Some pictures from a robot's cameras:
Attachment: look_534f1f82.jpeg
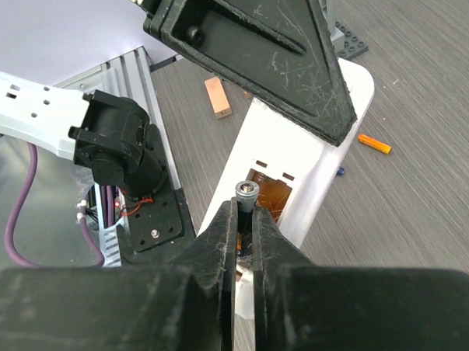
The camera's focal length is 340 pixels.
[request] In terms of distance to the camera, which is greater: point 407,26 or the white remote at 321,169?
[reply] point 407,26
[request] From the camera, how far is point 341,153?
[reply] 14.5 centimeters
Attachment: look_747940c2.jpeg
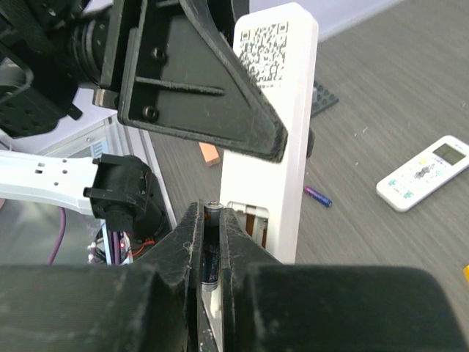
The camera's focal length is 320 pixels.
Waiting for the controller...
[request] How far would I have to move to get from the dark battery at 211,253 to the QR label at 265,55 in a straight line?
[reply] 8.9 centimeters
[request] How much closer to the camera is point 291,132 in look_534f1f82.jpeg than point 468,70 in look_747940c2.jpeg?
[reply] 38.4 centimeters
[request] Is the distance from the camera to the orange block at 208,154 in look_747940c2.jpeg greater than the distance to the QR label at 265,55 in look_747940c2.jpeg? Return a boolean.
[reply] true
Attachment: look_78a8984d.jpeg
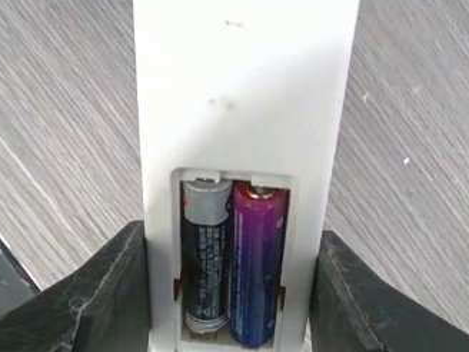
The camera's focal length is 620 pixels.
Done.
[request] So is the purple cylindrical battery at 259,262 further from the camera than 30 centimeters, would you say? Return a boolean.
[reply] false
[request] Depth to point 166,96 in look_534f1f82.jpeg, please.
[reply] 57.4 centimeters
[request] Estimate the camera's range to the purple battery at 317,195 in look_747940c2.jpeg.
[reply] 46.3 centimeters
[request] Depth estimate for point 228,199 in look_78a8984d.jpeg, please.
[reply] 11.9 centimeters
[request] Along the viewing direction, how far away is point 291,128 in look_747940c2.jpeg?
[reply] 13.4 centimeters
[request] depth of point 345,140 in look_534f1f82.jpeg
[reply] 14.1 centimeters
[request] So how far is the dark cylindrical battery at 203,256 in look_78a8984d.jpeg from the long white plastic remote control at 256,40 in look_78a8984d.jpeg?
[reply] 4.8 centimeters
